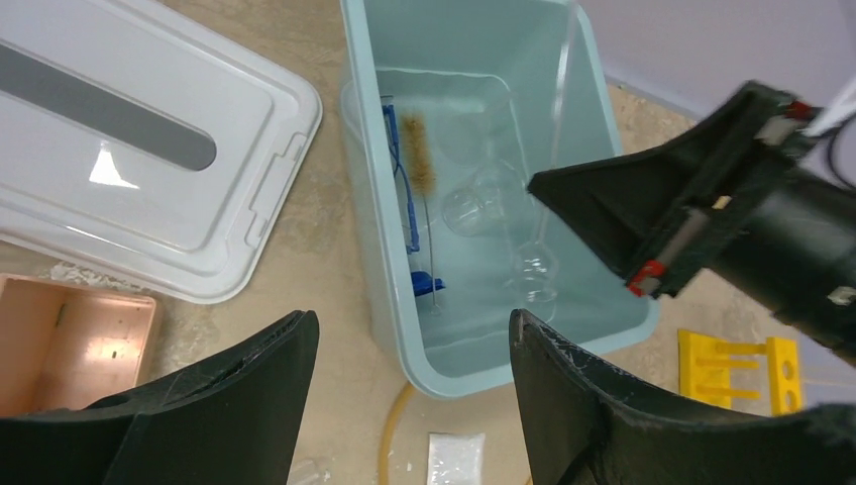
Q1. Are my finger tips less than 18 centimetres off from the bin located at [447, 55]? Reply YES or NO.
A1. NO.

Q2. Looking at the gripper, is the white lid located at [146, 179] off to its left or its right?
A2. Left.

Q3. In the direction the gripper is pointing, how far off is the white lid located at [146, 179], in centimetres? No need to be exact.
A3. 17 centimetres.

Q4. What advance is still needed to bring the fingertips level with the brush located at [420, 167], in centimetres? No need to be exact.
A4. 27 centimetres.

